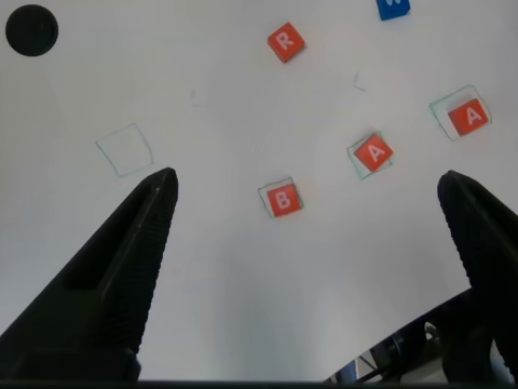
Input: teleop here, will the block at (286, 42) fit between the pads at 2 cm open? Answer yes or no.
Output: no
